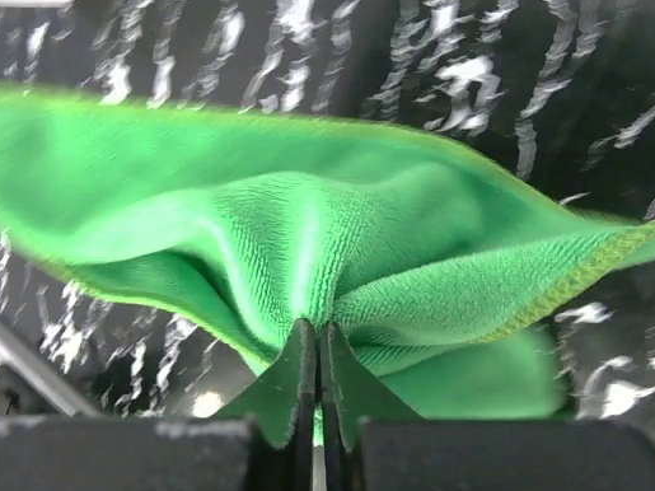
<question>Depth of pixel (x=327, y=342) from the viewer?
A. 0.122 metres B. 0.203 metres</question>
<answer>A.</answer>
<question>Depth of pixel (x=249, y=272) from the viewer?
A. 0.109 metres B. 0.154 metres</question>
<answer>B.</answer>
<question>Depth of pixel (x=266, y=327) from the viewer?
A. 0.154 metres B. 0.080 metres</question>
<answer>A.</answer>
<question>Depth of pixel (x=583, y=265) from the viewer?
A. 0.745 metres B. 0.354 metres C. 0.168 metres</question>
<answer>C.</answer>
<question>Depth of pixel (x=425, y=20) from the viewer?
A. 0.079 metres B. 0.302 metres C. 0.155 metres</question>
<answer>B.</answer>
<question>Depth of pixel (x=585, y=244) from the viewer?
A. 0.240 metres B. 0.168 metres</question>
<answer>B.</answer>
